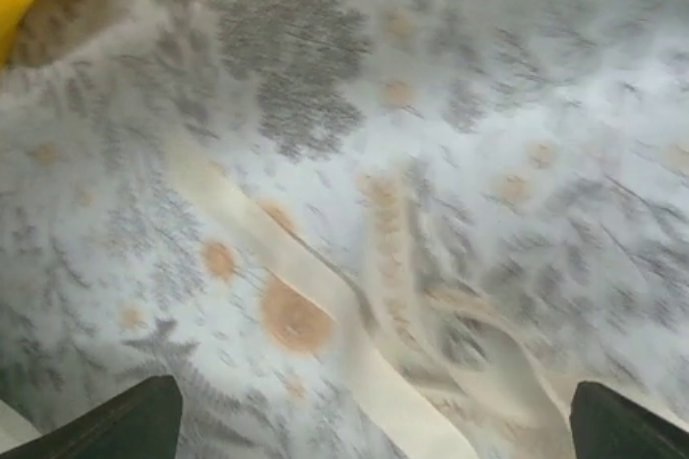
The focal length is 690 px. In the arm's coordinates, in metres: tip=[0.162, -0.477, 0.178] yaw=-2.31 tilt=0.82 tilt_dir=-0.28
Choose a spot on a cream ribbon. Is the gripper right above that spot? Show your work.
Cream ribbon: at (443, 405)
Where the gripper would land: (544, 295)
Error right in the picture ~ -0.047 m
Error up in the picture ~ -0.057 m
Picture right, in the arm's axes = (cos(yaw), sin(yaw)) = (cos(-2.31), sin(-2.31)) = (-0.674, -0.739)
Picture up, in the arm's axes = (-sin(yaw), cos(yaw)) = (0.739, -0.674)
Move = error right * picture right + error up * picture up = -0.047 * (-0.674, -0.739) + (-0.057) * (0.739, -0.674) = (-0.010, 0.073) m
Goal = tip + move = (0.162, -0.477) + (-0.010, 0.073) = (0.152, -0.404) m
Distance to move = sqrt((-0.010)**2 + 0.073**2) = 0.074 m
Lined up (within 0.02 m)? 0.074 >= 0.02, so no
